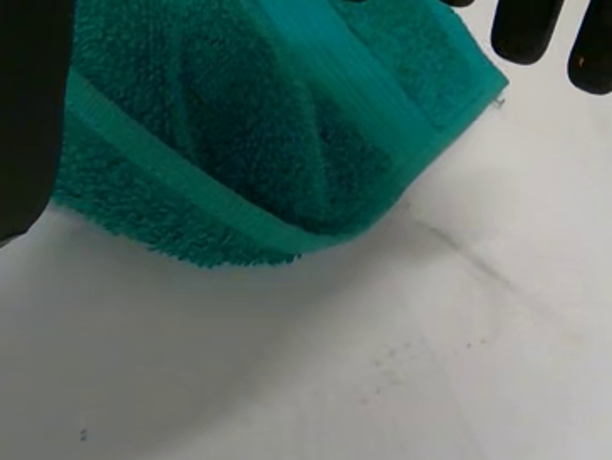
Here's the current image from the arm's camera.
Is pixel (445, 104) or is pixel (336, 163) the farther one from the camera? pixel (445, 104)
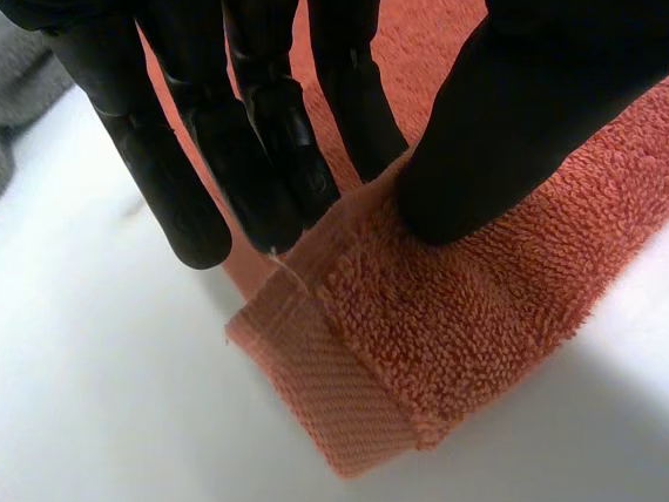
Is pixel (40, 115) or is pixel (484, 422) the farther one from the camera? pixel (40, 115)
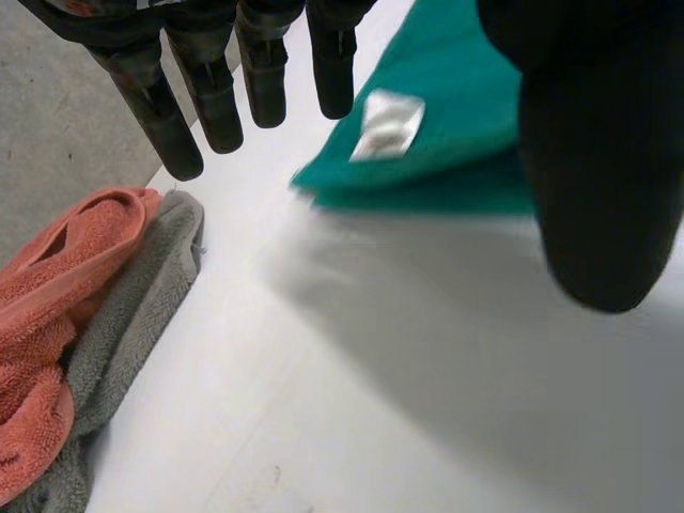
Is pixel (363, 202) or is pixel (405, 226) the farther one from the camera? pixel (363, 202)
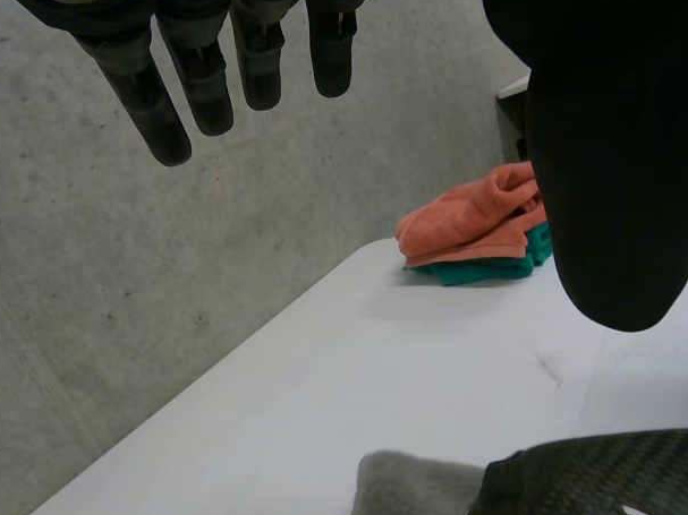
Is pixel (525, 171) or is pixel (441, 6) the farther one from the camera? pixel (441, 6)
